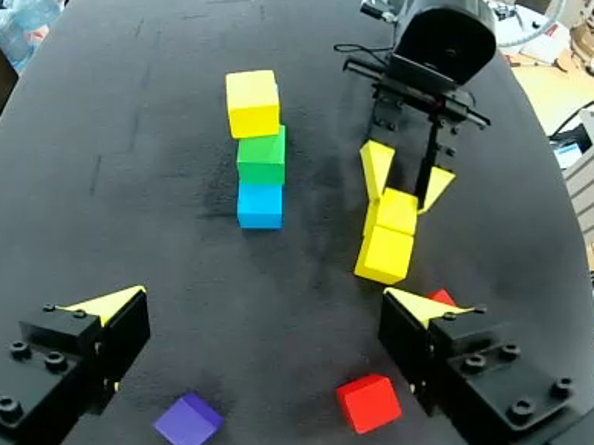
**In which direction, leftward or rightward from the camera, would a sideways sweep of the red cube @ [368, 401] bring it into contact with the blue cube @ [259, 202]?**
leftward

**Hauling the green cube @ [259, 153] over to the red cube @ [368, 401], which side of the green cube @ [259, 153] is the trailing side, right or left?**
left

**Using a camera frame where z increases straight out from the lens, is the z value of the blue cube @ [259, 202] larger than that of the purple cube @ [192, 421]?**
yes

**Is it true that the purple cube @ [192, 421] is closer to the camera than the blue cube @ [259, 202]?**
yes

